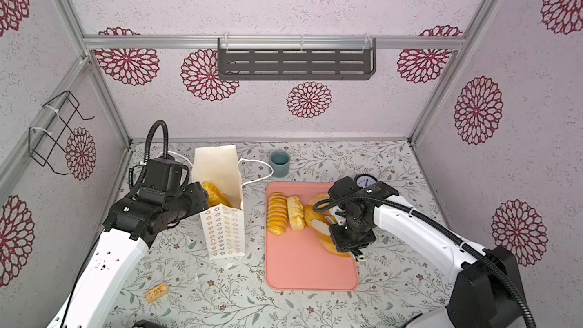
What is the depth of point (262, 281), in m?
0.876
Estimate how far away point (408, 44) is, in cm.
95.1
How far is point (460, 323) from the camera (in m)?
0.473
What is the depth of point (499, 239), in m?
0.856
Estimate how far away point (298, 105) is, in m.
1.169
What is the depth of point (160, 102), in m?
1.140
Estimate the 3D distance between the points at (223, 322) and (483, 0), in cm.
115.1
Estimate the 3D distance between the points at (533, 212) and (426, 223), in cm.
45.4
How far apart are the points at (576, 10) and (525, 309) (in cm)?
67.0
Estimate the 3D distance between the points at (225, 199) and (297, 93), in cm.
47.7
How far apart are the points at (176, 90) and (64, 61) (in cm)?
34.8
